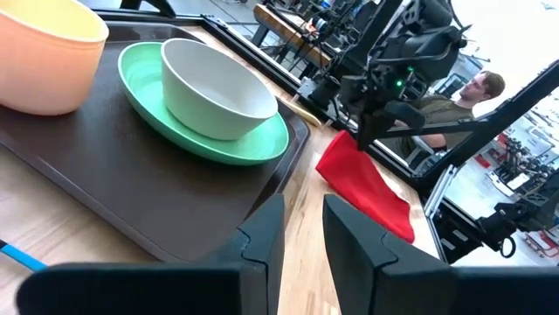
(1) Q: lateral offset of the bowl @ (236, 94) from the end effector's fingertips. I need it in cm.
Solution: left: 8.5 cm
(2) Could you tell me how far to the left or right the tray @ (175, 199) is from the fingers? I need it in cm.
Solution: left: 11.8 cm
